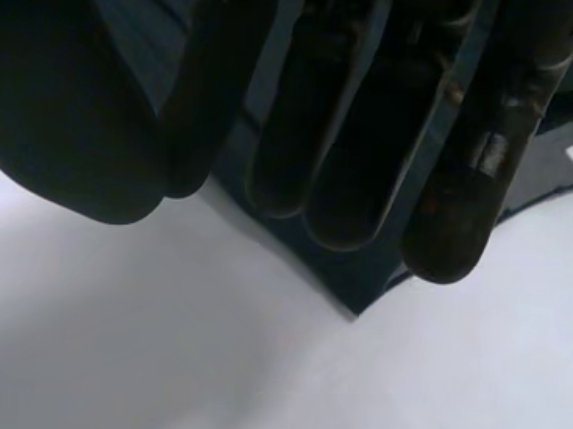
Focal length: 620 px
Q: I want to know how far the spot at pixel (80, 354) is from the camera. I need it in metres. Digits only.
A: 0.185
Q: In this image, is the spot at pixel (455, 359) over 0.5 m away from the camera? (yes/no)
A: No
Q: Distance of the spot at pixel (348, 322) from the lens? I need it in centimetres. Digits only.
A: 25.0
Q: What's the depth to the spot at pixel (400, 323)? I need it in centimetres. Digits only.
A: 26.7
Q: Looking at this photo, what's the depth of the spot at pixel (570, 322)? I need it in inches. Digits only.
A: 13.6
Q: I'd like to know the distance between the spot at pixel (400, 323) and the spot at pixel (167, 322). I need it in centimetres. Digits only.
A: 10.9
